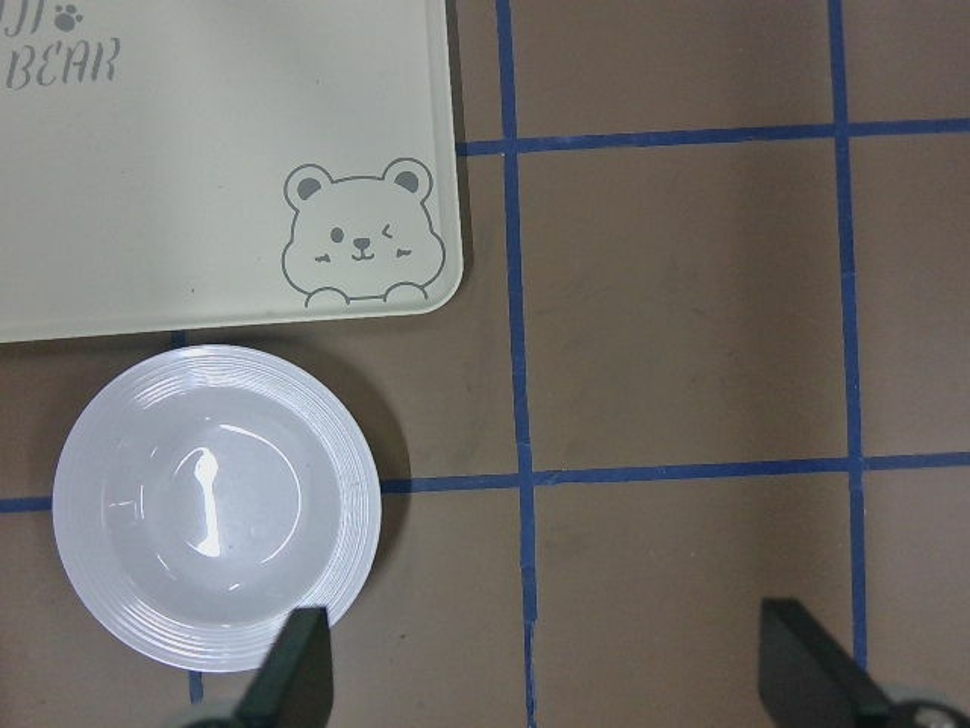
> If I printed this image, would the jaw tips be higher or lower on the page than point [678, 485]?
lower
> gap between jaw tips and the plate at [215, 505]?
approximately 403 millimeters
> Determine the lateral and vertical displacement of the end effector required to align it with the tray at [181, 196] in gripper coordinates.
left 231 millimeters and up 145 millimeters
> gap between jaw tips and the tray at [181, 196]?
approximately 446 millimeters
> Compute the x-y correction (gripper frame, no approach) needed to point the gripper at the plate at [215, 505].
left 208 millimeters and down 75 millimeters
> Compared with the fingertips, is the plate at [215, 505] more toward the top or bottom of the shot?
top
